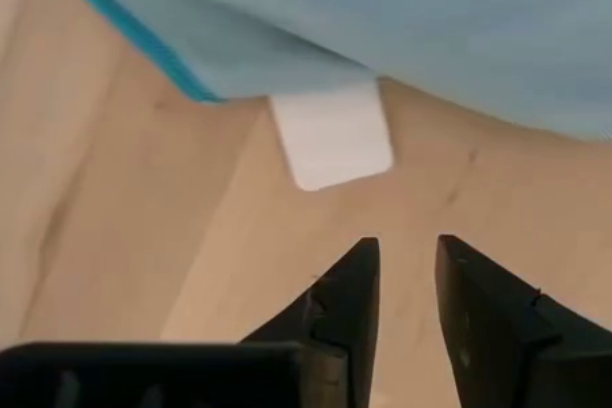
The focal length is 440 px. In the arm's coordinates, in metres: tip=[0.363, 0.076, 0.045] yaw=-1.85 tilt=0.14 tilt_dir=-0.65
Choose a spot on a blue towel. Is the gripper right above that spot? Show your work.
Blue towel: at (599, 33)
Spot straight below the gripper: (385, 197)
Error right in the image ≈ 0.073 m
Error up in the image ≈ 0.057 m
Image right, in the arm's axes = (cos(yaw), sin(yaw)) = (cos(-1.85), sin(-1.85)) = (-0.276, -0.961)
Image up, in the arm's axes = (-sin(yaw), cos(yaw)) = (0.961, -0.276)
Move = error right × image right + error up × image up = 0.073 × (-0.276, -0.961) + 0.057 × (0.961, -0.276) = (0.035, -0.086) m
Target = tip + move = (0.363, 0.076) + (0.035, -0.086) = (0.398, -0.010) m
Distance to move = √(0.035² + (-0.086)²) = 0.093 m
Lined up (within 0.02 m)? 0.093 ≥ 0.02, so no
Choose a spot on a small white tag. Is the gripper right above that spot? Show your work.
Small white tag: at (331, 122)
Spot straight below the gripper: (385, 197)
Error right in the image ≈ -0.019 m
Error up in the image ≈ 0.027 m
Image right, in the arm's axes = (cos(yaw), sin(yaw)) = (cos(-1.85), sin(-1.85)) = (-0.276, -0.961)
Image up, in the arm's axes = (-sin(yaw), cos(yaw)) = (0.961, -0.276)
Move = error right × image right + error up × image up = -0.019 × (-0.276, -0.961) + 0.027 × (0.961, -0.276) = (0.031, 0.011) m
Target = tip + move = (0.363, 0.076) + (0.031, 0.011) = (0.394, 0.087) m
Distance to move = √(0.031² + 0.011²) = 0.033 m
Lined up (within 0.02 m)? 0.033 ≥ 0.02, so no
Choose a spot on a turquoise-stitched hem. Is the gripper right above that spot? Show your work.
Turquoise-stitched hem: at (133, 29)
Spot straight below the gripper: (385, 197)
Error right in the image ≈ -0.081 m
Error up in the image ≈ 0.059 m
Image right, in the arm's axes = (cos(yaw), sin(yaw)) = (cos(-1.85), sin(-1.85)) = (-0.276, -0.961)
Image up, in the arm's axes = (-sin(yaw), cos(yaw)) = (0.961, -0.276)
Move = error right × image right + error up × image up = -0.081 × (-0.276, -0.961) + 0.059 × (0.961, -0.276) = (0.079, 0.062) m
Target = tip + move = (0.363, 0.076) + (0.079, 0.062) = (0.442, 0.138) m
Distance to move = √(0.079² + 0.062²) = 0.100 m
Lined up (within 0.02 m)? 0.100 ≥ 0.02, so no
